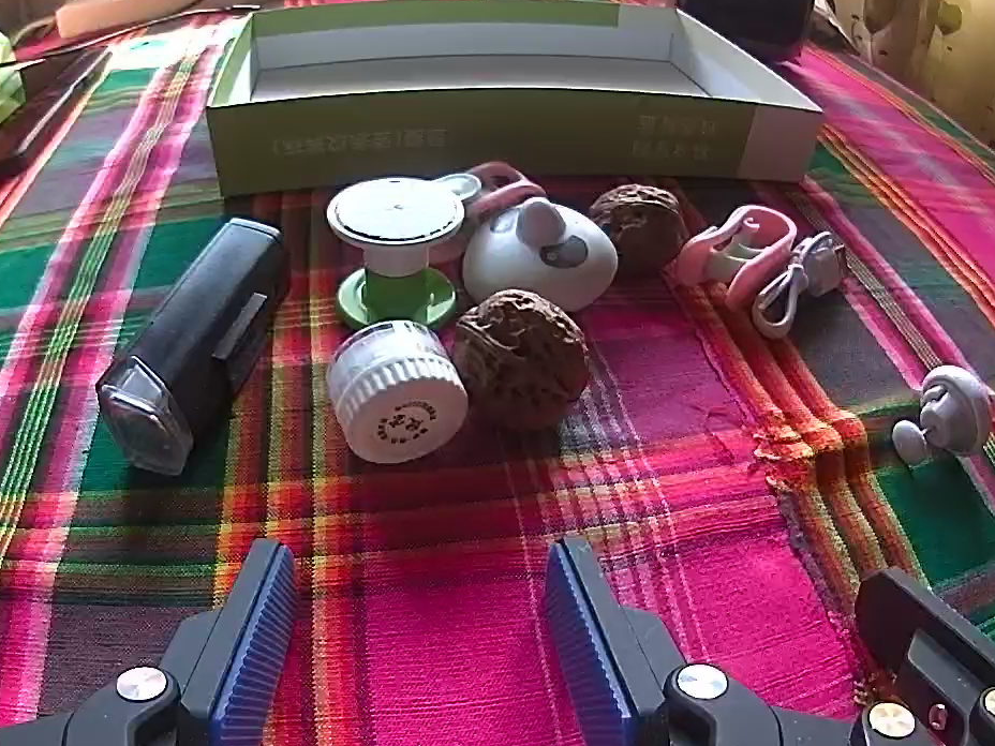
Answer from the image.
Prompt: Numbering them 1 and 2 from the right in this photo, which gets number 1, the spool or the black flashlight?
Response: The spool

Prompt: If I put my fingers on the left side of the black flashlight, from the camera's view, are they between the black flashlight and the spool?
Response: No

